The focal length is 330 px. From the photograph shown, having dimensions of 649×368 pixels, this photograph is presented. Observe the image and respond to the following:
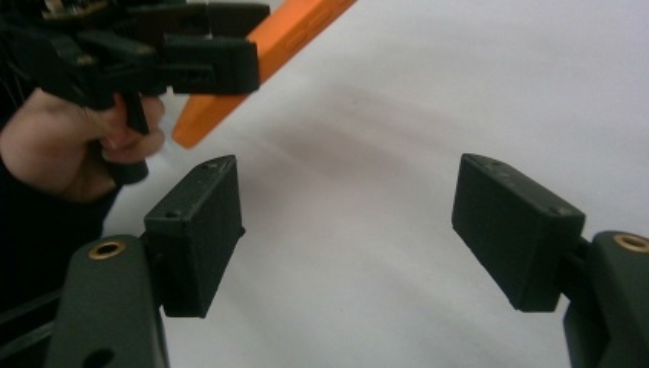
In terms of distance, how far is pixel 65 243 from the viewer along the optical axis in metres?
0.24

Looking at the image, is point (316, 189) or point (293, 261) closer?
point (293, 261)

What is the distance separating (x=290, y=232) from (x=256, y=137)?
0.12 meters

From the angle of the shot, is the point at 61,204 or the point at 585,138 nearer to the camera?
the point at 585,138

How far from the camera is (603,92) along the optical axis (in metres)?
0.19

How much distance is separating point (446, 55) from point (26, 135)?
284 millimetres

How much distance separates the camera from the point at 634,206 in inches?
6.02

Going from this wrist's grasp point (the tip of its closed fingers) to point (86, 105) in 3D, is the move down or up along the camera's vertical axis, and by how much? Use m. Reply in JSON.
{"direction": "up", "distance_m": 0.041}

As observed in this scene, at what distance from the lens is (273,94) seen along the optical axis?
1.102 feet

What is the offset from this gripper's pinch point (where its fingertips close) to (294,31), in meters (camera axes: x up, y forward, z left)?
(0.076, 0.039, 0.022)

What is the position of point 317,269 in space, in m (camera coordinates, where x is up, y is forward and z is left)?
(-0.053, 0.205, 0.004)

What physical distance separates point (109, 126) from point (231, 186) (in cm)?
13.1

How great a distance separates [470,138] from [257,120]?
195mm

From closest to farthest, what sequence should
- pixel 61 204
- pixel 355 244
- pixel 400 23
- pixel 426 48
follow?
pixel 355 244, pixel 61 204, pixel 426 48, pixel 400 23

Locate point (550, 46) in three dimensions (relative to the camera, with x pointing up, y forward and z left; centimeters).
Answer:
(9.3, 22.3, -15.3)

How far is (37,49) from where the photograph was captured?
0.14 metres

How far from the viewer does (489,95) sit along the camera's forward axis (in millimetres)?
222

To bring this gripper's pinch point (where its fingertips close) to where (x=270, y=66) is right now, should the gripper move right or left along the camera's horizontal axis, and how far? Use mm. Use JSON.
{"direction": "left", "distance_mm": 34}

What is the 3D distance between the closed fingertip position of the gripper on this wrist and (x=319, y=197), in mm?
125

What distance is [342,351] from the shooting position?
173 mm

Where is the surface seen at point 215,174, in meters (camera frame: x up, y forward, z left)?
(0.003, 0.093, 0.030)

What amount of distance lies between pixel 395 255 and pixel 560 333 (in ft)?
0.27

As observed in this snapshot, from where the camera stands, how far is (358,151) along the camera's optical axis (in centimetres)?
24.5

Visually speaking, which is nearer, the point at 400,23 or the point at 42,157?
the point at 42,157

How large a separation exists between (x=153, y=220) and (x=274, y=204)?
18.0 centimetres

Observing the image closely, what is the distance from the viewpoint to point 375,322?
17.4 centimetres

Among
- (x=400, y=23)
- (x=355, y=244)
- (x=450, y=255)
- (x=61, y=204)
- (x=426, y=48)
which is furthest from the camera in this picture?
(x=400, y=23)
